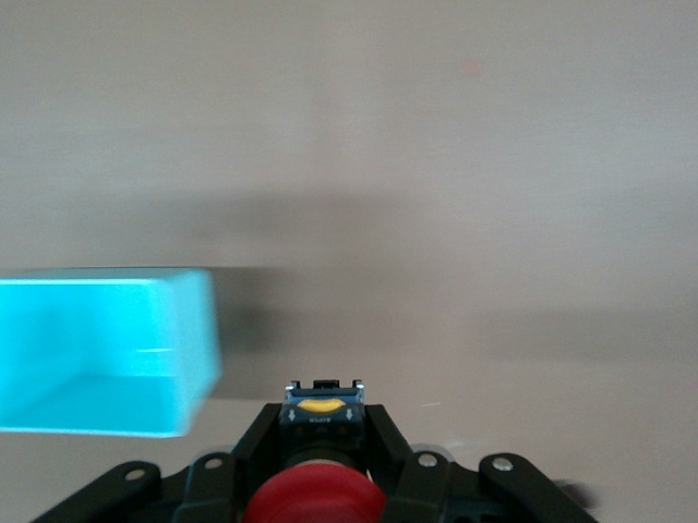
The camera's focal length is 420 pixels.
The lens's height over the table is 31.4 cm.
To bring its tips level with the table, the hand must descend 16.7 cm.
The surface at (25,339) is 3.5 cm above the table.
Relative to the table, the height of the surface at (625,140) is 0.0 cm.
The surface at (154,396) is 2.7 cm above the table.
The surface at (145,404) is 4.0 cm above the table.
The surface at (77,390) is 2.6 cm above the table.
